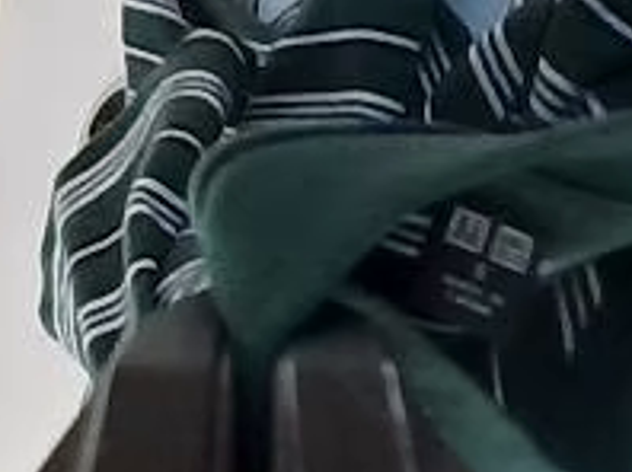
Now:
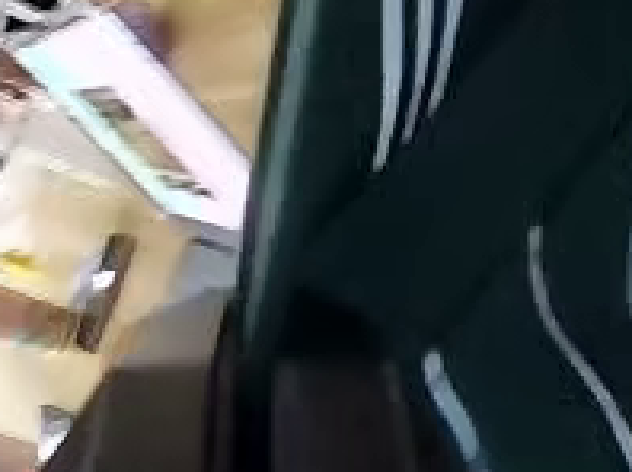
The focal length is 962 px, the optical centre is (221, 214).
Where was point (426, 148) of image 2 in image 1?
moved
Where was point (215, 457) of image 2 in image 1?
on the gripper
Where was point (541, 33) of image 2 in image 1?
moved
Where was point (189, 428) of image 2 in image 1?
on the gripper
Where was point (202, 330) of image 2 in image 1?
on the gripper
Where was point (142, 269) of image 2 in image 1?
out of view
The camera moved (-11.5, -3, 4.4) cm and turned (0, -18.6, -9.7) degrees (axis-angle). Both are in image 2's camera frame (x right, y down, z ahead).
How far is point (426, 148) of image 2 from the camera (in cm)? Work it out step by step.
Same point in image 1: it moved, so can't triangulate
Depth by eye ~ 10.8 cm
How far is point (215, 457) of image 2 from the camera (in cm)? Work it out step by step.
Same point in image 1: it moves with the camera, so can't triangulate
Depth by eye ~ 7.0 cm
